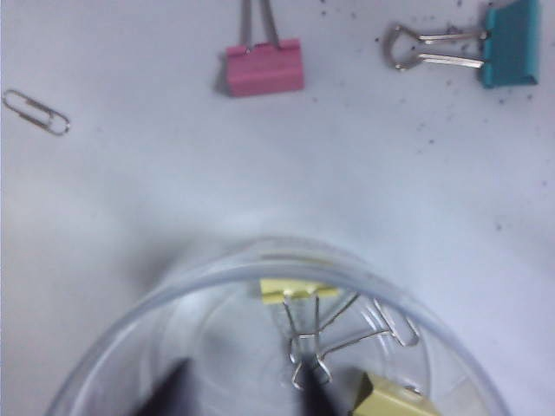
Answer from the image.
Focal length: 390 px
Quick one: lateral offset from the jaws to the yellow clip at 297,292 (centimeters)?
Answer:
Right 1.3 centimeters
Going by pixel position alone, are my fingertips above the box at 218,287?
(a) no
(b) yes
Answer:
a
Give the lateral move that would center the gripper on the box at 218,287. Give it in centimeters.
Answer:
Left 1.5 centimeters
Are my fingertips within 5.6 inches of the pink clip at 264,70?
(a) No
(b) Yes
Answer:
b
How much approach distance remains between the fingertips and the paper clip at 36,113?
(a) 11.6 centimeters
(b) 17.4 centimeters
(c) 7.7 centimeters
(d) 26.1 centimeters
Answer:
c
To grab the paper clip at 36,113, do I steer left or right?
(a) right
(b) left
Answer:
b
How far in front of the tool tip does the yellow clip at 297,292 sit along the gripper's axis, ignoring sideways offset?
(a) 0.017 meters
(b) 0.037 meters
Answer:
b
